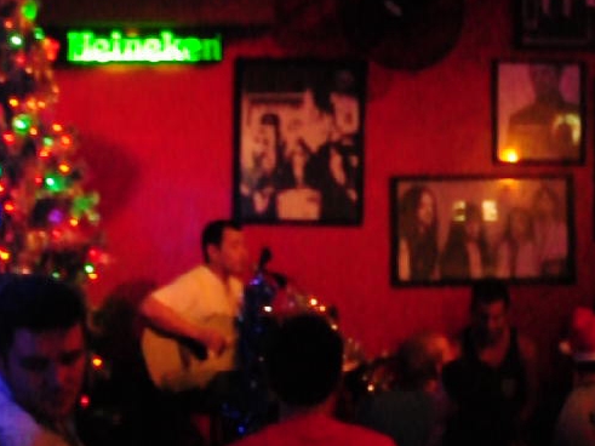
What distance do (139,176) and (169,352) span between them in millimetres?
1137

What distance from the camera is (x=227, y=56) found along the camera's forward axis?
292 inches

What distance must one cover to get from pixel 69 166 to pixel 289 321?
126 inches

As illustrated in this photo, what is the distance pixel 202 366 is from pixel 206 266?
46 cm

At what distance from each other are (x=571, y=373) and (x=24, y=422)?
5123 millimetres

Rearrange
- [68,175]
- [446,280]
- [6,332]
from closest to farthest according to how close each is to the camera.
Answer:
[6,332] < [68,175] < [446,280]

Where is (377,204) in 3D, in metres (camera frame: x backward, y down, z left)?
(-7.42, -0.10, -0.41)

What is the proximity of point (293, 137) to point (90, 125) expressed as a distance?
1004 mm

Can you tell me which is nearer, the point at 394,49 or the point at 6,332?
the point at 6,332

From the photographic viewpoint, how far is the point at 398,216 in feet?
24.3

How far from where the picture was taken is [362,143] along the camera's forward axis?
740 cm

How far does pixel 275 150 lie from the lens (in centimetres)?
739

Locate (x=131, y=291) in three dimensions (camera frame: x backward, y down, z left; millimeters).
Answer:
(-7367, 341, 819)

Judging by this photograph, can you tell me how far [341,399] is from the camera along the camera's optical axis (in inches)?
245

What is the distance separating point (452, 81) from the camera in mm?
7468

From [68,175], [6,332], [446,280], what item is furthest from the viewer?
[446,280]

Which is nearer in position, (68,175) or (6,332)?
(6,332)

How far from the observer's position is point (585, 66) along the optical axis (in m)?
7.48

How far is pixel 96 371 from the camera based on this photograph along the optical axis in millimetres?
6388

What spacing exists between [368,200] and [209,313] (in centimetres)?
120

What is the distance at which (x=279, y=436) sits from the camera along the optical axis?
9.91 feet

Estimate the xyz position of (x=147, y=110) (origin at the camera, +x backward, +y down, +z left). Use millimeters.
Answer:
(-7428, -556, 742)

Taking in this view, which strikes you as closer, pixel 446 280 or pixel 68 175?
pixel 68 175
